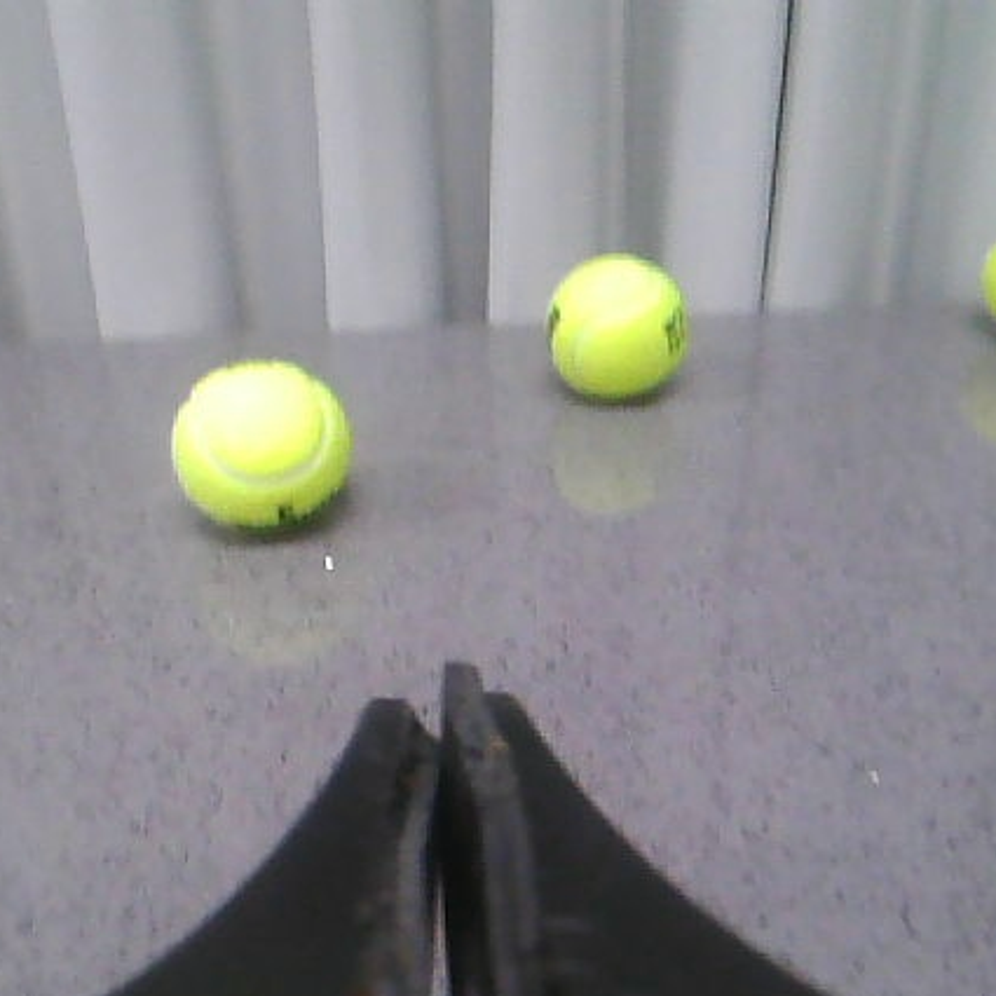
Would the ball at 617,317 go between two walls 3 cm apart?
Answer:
nope
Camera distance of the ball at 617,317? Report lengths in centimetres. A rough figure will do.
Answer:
54 cm
